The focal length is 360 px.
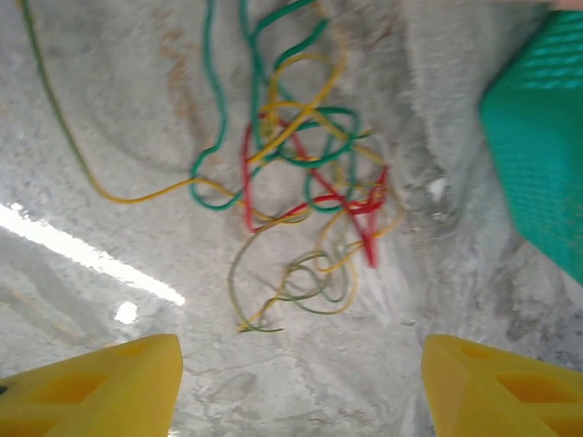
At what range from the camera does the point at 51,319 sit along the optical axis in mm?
175

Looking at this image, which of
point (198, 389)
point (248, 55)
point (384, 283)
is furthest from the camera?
point (384, 283)

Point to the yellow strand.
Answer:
[91,177]

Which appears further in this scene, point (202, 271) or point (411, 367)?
point (411, 367)

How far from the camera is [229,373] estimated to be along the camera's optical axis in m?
0.258

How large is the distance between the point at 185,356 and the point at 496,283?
14.55 inches

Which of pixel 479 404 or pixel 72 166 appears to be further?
pixel 72 166

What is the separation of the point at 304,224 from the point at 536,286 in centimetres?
44.1

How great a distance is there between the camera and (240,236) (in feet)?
0.692

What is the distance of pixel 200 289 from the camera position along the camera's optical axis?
0.212m

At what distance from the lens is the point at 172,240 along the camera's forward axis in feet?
0.623

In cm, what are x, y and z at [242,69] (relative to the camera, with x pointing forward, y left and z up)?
(17.0, 2.5, 7.1)

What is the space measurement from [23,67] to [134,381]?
0.414 ft

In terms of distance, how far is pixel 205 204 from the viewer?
0.189 meters

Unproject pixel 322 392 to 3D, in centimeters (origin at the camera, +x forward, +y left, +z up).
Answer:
(33.3, -2.4, -16.3)

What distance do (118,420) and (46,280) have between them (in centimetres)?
13.2

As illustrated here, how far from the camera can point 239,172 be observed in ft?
0.630

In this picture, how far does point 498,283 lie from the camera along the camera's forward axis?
0.429 meters
